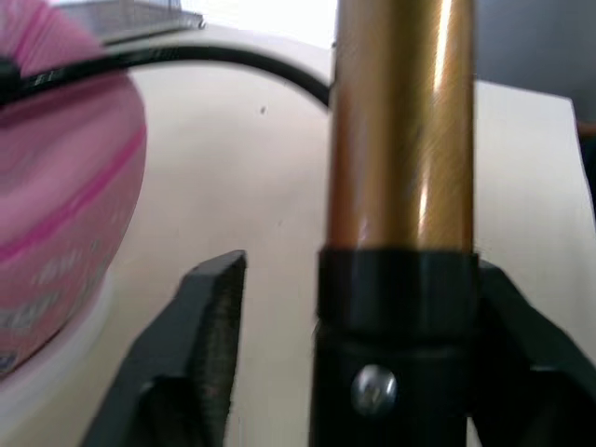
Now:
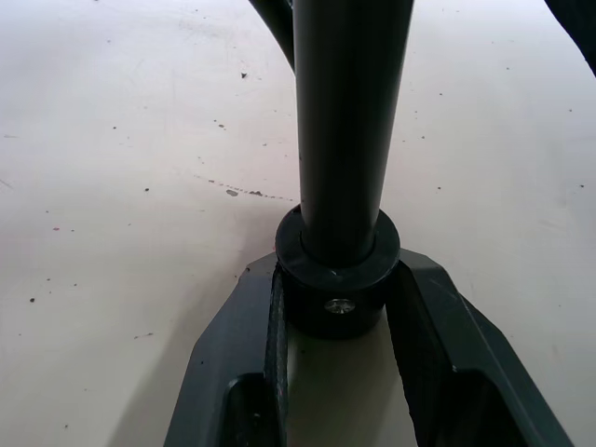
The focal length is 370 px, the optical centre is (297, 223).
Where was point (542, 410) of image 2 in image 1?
on the gripper
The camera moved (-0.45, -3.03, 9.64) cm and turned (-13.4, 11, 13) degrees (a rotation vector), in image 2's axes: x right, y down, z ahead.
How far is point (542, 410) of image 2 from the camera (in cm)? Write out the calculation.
In image 1: it moves with the camera, so can't triangulate
Depth by eye ≈ 5.6 cm
